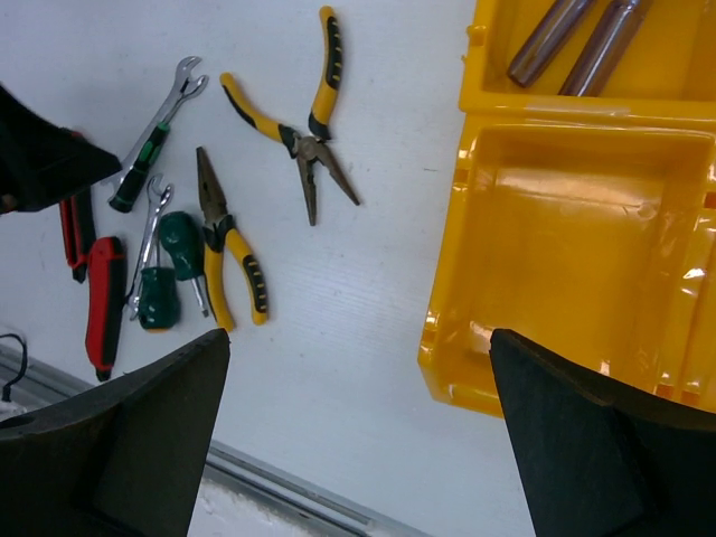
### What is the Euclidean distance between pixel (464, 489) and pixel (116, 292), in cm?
approx. 36.9 centimeters

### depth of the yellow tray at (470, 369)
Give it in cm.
approx. 28.2 centimeters

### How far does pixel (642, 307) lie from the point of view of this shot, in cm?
approx. 25.3 centimeters

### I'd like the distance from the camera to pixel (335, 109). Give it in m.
approx. 0.337 meters

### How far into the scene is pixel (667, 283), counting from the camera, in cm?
approx. 20.6 centimeters

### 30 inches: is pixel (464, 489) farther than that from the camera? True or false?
false

